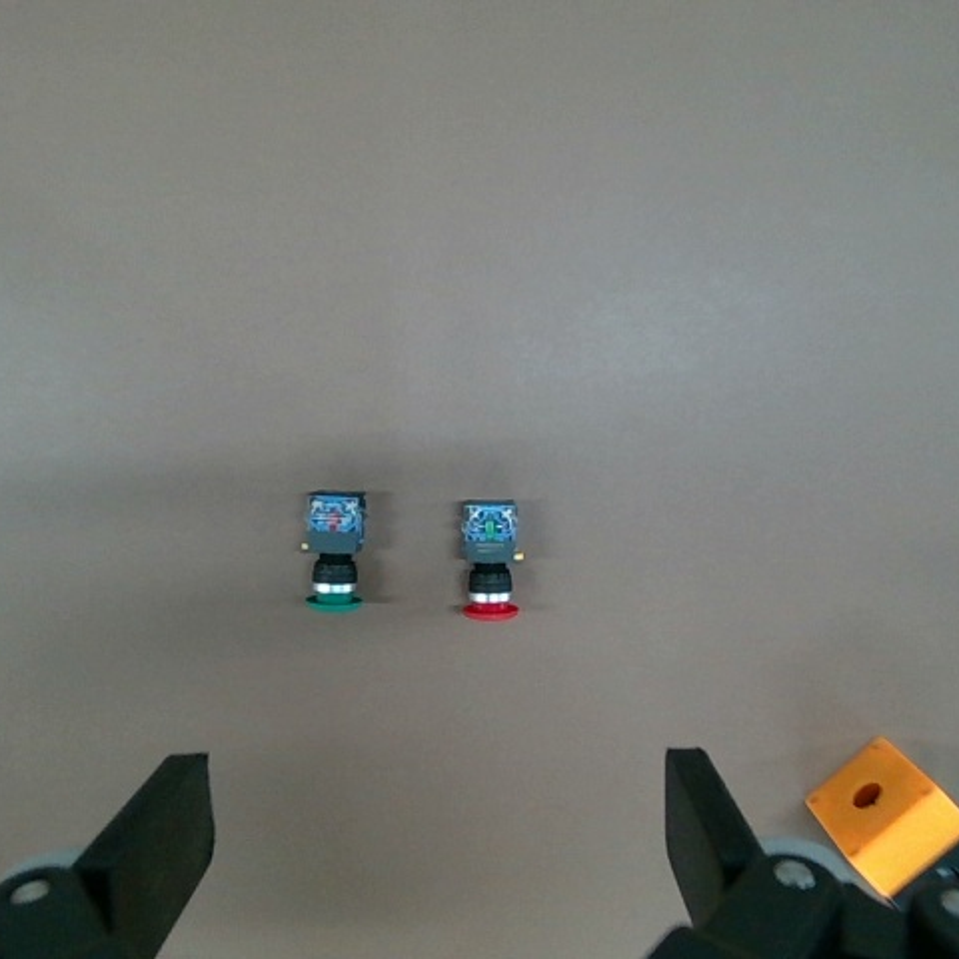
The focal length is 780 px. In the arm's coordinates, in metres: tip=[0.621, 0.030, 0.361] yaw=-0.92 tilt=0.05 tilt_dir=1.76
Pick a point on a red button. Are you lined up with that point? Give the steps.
Red button: at (488, 558)
Spot straight below the gripper: (491, 525)
Offset right in the picture ≈ -0.003 m
Offset up in the picture ≈ -0.022 m
Picture right, in the arm's axes = (cos(yaw), sin(yaw)) = (cos(-0.92), sin(-0.92)) = (0.606, -0.796)
Picture up, in the arm's axes = (-sin(yaw), cos(yaw)) = (0.796, 0.606)
Move = offset right × picture right + offset up × picture up = -0.003 × (0.606, -0.796) + (-0.022) × (0.796, 0.606) = (-0.019, -0.011) m
New position = tip + move = (0.621, 0.030) + (-0.019, -0.011) = (0.602, 0.019) m
Distance to move = √((-0.019)² + (-0.011)²) = 0.022 m
Lined up (within 0.02 m)? 0.022 ≥ 0.02, so no
